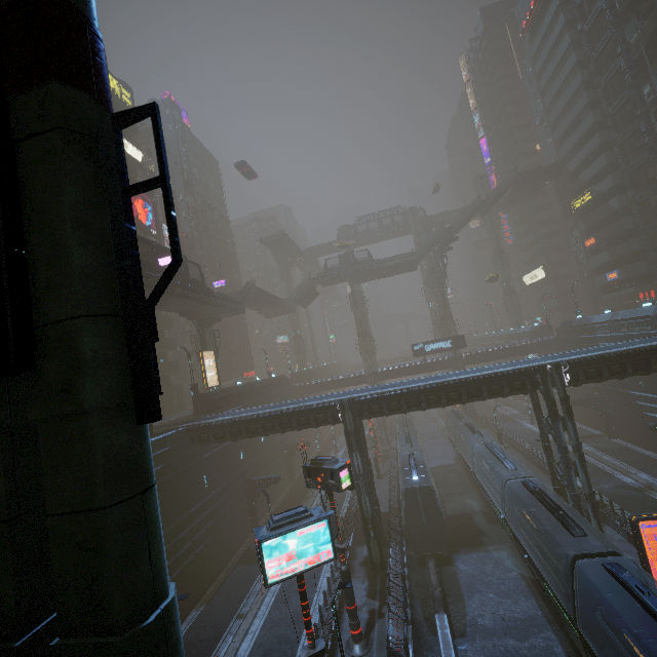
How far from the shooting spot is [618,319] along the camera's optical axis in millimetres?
33781

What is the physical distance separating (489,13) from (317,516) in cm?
10354

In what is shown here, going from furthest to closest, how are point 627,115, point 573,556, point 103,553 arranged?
point 627,115 → point 573,556 → point 103,553

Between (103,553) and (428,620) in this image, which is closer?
(103,553)

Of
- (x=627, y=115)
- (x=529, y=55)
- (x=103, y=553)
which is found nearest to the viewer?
(x=103, y=553)

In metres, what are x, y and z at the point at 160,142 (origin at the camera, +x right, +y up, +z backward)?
(-1.82, 2.02, -3.56)

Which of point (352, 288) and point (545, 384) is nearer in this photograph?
point (545, 384)

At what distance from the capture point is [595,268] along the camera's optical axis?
50.1 m

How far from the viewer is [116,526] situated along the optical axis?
3090mm

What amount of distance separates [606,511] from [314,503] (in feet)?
83.1

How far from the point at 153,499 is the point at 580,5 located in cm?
7008

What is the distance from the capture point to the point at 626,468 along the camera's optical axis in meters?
30.1

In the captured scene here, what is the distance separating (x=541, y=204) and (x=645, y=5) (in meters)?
33.1

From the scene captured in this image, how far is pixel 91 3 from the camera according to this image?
13.3 feet

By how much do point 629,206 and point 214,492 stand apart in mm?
58905

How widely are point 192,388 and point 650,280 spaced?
56.3m

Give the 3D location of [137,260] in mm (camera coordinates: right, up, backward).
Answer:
(-2093, 746, -3592)

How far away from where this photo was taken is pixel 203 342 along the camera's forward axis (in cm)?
3747

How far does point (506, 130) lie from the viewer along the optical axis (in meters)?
72.1

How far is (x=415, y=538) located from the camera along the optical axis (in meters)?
23.6

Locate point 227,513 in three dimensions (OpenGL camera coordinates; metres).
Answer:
(-8.77, -16.07, -28.48)

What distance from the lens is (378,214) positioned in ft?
257
